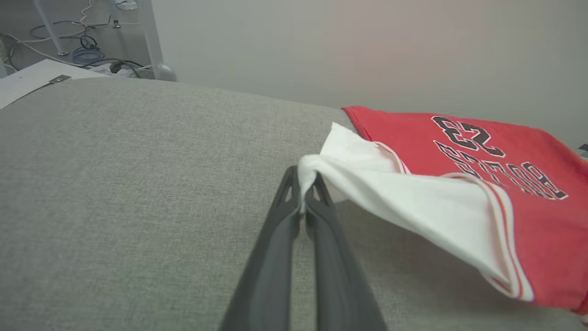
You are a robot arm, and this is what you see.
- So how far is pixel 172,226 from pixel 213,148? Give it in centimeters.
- 7.9 cm.
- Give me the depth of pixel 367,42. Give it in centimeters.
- 43.7 cm.
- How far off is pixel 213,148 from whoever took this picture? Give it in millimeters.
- 204 mm.
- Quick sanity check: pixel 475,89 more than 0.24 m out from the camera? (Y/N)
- Y.
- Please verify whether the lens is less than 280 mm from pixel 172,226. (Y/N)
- Y.
